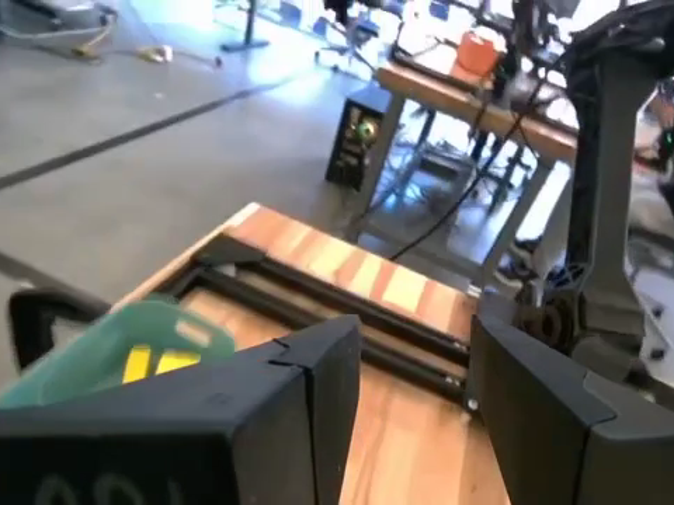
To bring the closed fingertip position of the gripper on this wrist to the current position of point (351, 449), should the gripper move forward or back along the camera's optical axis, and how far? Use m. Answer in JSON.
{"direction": "forward", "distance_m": 0.277}

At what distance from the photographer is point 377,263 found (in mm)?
616

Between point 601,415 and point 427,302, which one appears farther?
point 427,302

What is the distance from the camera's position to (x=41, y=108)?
8.191 feet

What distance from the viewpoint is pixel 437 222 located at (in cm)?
230.9

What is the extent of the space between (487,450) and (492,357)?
1.257ft

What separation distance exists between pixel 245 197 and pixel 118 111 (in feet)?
3.376

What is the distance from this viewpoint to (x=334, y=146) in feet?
8.211

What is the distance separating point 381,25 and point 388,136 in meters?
2.786

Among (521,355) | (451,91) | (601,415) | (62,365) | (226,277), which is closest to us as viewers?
(601,415)

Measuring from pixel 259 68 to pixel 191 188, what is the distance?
82.72 inches

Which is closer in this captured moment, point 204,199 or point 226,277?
point 226,277

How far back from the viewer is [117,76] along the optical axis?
306.7 cm

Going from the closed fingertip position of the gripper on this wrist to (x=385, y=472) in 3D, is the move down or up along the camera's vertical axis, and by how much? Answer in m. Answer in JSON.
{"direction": "down", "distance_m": 0.164}

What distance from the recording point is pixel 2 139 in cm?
218.2

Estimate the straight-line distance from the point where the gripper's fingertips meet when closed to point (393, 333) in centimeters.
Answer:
39.6

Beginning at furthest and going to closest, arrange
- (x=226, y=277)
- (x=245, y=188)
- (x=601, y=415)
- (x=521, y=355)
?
(x=245, y=188), (x=226, y=277), (x=521, y=355), (x=601, y=415)

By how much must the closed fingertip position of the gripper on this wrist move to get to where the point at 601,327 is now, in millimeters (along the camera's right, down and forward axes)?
(194, 40, 240)

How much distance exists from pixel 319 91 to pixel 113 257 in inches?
101.54

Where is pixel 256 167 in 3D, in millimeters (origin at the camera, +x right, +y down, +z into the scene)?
(-436, -465, 2545)

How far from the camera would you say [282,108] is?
10.932 ft

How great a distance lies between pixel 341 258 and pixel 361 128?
190.9cm

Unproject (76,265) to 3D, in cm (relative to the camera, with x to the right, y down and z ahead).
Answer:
(-90.0, 4.7, 164.8)

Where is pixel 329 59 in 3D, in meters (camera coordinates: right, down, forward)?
(-0.068, -1.923, 4.562)

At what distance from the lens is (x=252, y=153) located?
104.70 inches

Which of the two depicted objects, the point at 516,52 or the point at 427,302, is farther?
the point at 516,52

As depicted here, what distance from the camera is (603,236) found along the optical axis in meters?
0.378
